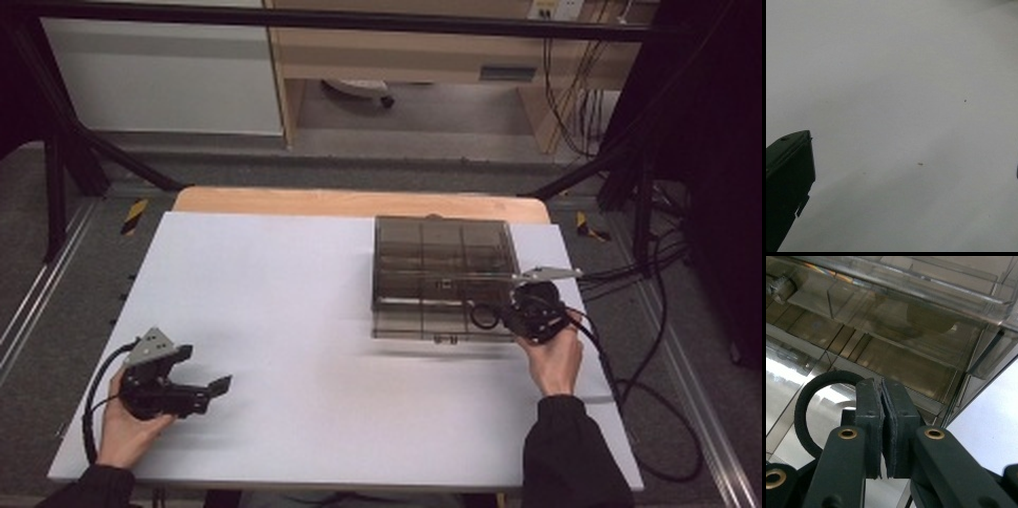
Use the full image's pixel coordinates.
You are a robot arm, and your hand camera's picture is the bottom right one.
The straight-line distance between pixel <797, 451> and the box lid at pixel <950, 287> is 137 millimeters.
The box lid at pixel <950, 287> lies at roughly 86 millimeters from the camera.
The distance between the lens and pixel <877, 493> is 146 millimeters.
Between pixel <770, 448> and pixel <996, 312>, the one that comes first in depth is pixel <996, 312>.
